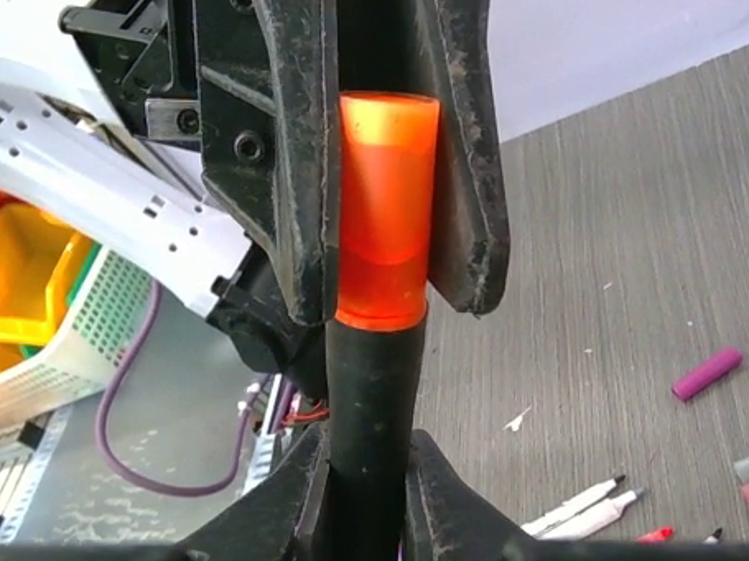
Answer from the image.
Is the marker @ (586, 499) or is the orange pen cap @ (389, 129) the farther one from the camera?
1) the marker 2) the orange pen cap
1
Give the true size of the orange pen cap @ (389, 129) along its longest axis. Round it.
0.03 metres.
